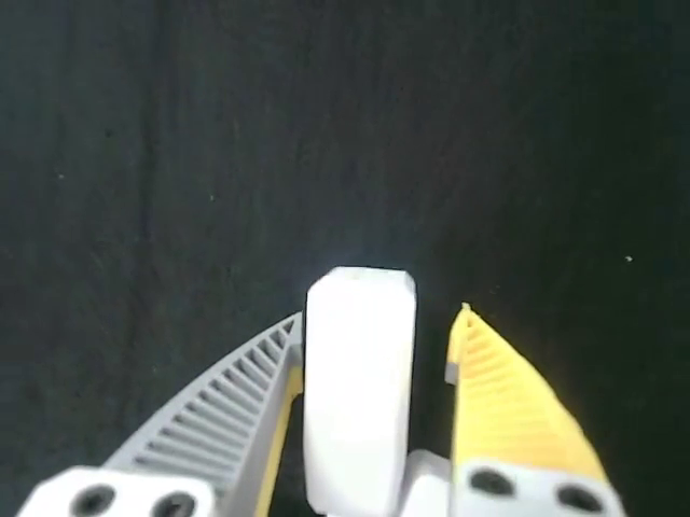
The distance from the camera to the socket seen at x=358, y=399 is ten centimetres.
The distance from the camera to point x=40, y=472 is thirteen centimetres.
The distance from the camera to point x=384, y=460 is ten centimetres.
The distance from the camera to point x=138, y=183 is fourteen centimetres.
